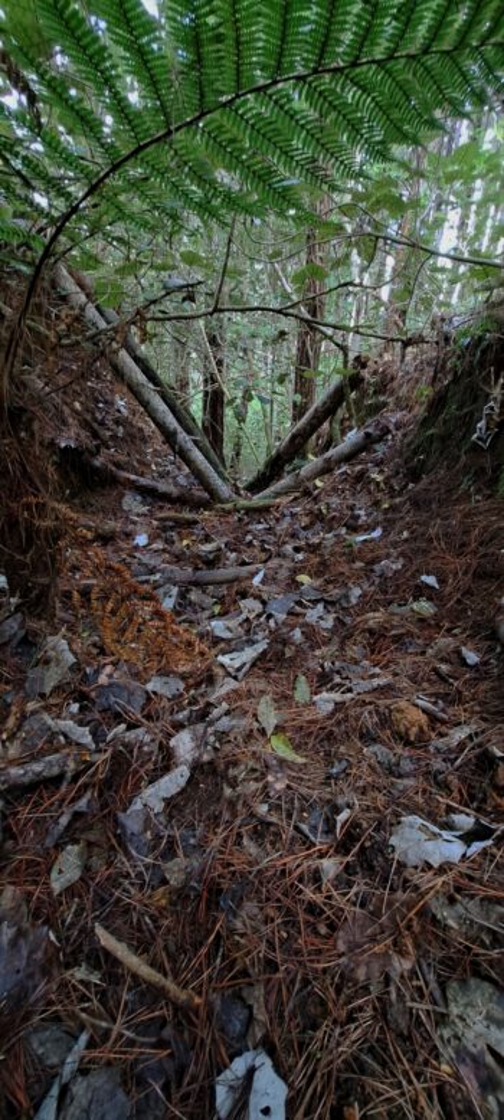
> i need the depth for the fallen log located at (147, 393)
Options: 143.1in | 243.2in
143.1in
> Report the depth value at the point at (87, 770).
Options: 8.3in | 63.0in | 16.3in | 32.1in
63.0in
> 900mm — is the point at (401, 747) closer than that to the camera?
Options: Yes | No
No
